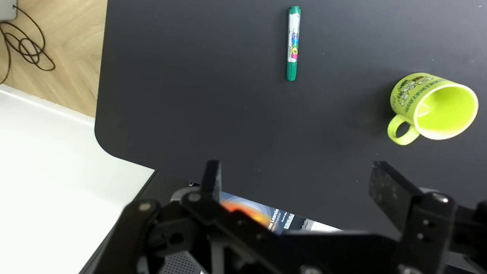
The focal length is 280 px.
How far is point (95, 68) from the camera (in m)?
1.28
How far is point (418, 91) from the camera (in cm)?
42.4
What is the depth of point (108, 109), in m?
0.56
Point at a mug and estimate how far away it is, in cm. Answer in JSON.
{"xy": [433, 108], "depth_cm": 48.5}
